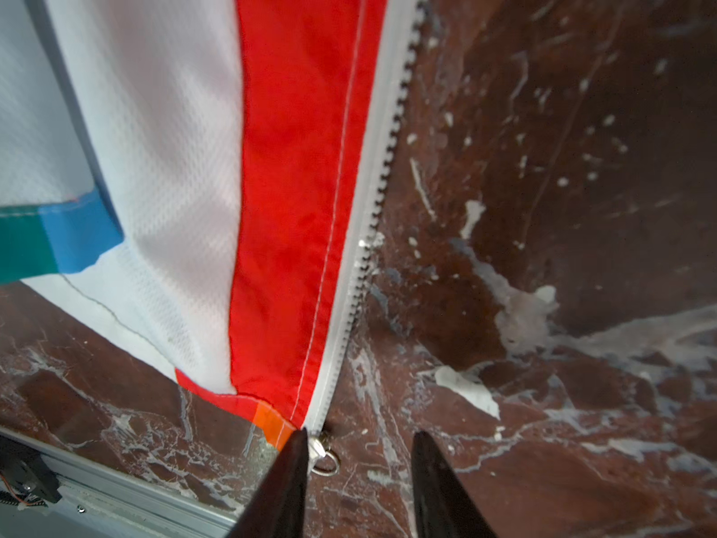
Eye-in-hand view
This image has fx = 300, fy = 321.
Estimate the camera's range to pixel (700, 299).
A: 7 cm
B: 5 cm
A
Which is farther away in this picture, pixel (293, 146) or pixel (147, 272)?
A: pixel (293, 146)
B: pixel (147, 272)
B
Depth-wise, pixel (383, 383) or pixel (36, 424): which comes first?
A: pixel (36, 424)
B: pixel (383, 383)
B
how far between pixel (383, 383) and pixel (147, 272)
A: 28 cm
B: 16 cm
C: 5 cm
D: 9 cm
D
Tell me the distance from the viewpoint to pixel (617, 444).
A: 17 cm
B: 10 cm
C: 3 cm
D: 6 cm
B
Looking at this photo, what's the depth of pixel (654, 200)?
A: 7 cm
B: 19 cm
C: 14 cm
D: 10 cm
A
